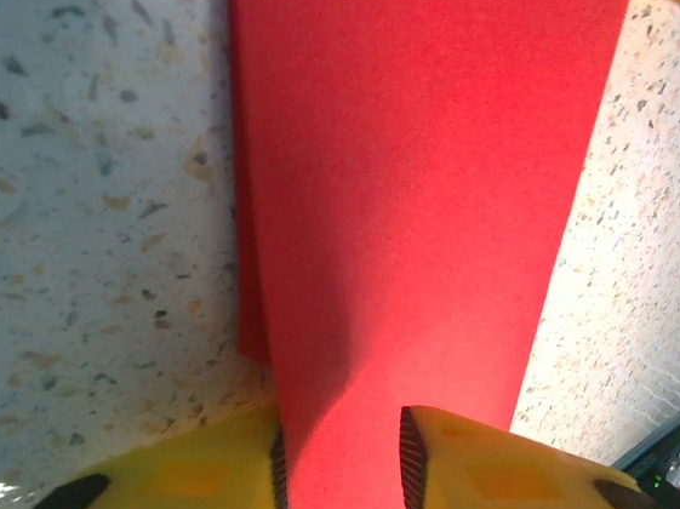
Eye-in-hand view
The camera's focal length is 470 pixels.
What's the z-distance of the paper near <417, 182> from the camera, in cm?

Approximately 8.8 cm.

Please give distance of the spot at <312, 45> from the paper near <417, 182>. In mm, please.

33 mm or so.

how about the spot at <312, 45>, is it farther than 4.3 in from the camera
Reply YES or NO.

NO.

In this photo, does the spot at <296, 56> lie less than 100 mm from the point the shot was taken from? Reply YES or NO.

YES.

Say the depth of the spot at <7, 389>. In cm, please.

Maybe 6.3 cm.

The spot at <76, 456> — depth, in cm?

It's roughly 7.4 cm from the lens.

